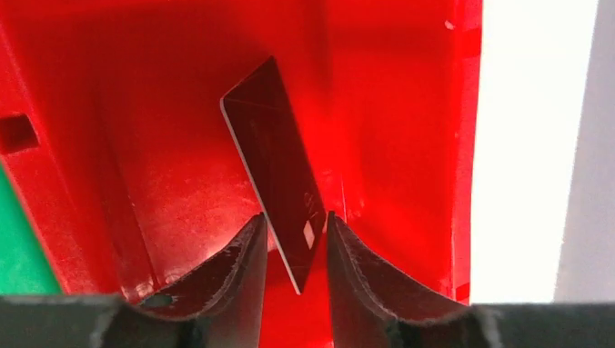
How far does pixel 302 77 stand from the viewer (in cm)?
17.3

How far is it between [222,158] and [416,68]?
0.089 meters

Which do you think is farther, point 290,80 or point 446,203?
point 290,80

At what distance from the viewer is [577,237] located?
1.042 ft

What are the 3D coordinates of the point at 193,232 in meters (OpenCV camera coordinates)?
(-0.052, 0.026, 0.176)

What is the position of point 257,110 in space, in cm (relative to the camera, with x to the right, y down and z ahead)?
(-1.8, -2.3, 14.3)

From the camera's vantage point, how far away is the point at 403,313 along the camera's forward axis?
2.50 inches

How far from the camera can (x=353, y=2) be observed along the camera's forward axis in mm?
146

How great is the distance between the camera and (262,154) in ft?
0.461

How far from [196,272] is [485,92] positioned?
19.9 centimetres

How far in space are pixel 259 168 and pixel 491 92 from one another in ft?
0.526

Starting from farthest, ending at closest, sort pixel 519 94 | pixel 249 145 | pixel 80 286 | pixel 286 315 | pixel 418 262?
pixel 519 94 > pixel 286 315 > pixel 418 262 > pixel 249 145 > pixel 80 286

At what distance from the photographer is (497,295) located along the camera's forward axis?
29.7cm

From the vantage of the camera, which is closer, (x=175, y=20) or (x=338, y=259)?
(x=338, y=259)

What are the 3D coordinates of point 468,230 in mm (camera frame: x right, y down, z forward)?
(57, 20, 140)

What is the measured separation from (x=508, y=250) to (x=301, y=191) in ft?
0.642

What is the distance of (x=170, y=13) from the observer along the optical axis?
0.473 ft

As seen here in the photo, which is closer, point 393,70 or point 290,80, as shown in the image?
point 393,70

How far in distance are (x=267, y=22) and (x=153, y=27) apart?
0.146 feet

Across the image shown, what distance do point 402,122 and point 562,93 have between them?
0.570ft

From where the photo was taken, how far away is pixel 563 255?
1.040ft

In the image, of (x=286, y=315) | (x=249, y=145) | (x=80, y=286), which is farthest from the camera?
(x=286, y=315)

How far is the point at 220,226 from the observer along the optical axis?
181 mm
